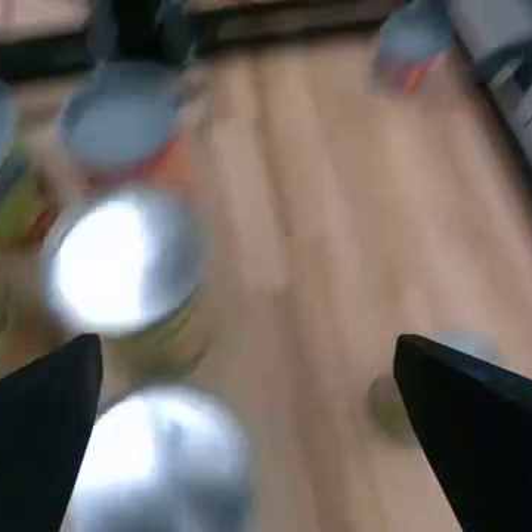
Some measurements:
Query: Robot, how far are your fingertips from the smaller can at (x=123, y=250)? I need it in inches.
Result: About 4.3 in
